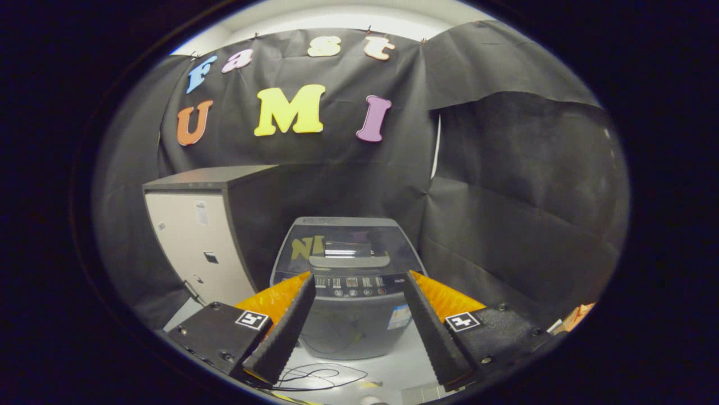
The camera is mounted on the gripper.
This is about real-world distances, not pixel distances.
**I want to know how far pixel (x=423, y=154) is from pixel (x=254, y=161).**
0.819 m

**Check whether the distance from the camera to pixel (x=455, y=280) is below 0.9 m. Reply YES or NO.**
YES

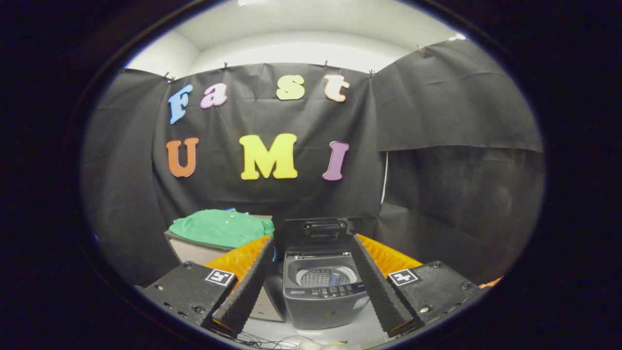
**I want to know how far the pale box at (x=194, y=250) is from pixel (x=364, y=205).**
1.031 m

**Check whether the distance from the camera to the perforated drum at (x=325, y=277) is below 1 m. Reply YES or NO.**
YES

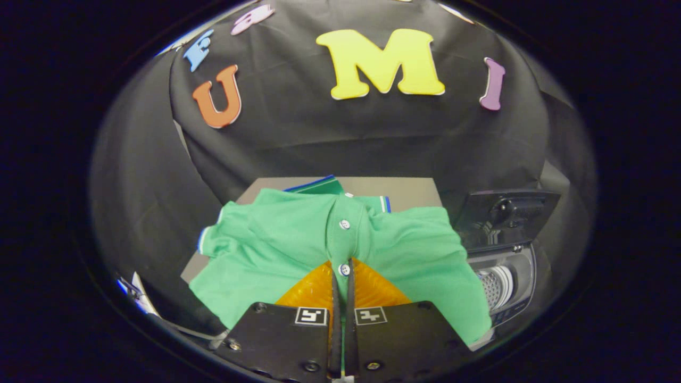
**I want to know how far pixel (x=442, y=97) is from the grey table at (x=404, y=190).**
0.447 m

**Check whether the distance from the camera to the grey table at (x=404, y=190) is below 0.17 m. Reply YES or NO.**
NO

